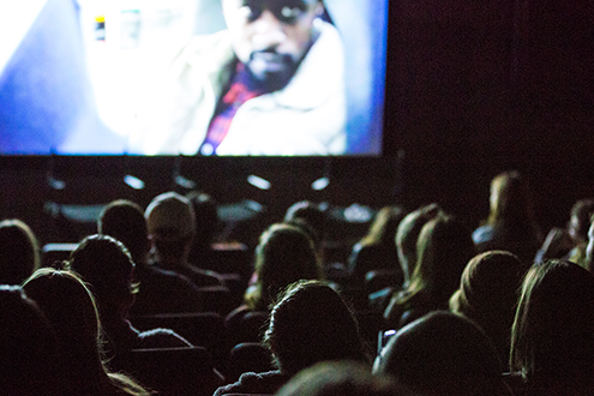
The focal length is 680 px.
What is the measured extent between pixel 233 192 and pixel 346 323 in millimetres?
5509

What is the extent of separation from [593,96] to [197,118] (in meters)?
4.28

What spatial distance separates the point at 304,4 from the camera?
251 inches

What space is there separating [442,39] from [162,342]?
18.8 feet

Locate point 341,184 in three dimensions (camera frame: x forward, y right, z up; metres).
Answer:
(7.17, 0.47, 0.15)

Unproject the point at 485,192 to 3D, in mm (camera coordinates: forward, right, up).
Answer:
(7286, 2019, 58)

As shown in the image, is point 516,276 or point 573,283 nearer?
point 573,283

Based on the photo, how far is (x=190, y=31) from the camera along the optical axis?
6.16m

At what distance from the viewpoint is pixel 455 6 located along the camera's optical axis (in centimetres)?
714

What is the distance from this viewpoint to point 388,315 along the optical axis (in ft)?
9.08

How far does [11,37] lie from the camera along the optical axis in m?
5.92

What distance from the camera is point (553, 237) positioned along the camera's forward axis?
3.94 meters

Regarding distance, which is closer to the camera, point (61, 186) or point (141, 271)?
point (141, 271)

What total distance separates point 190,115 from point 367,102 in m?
1.76

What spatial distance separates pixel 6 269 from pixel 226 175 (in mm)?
4150

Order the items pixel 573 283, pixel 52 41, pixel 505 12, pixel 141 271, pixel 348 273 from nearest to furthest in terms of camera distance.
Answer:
pixel 573 283, pixel 141 271, pixel 348 273, pixel 52 41, pixel 505 12

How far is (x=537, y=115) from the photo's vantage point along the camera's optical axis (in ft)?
24.0

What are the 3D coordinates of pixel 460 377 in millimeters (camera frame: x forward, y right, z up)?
(1235, 295, -324)

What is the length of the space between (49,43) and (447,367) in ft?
18.5

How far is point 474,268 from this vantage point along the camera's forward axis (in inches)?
86.8

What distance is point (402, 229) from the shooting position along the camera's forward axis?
3391 mm

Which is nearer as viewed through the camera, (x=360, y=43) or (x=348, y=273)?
(x=348, y=273)

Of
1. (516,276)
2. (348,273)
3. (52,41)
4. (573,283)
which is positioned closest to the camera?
(573,283)
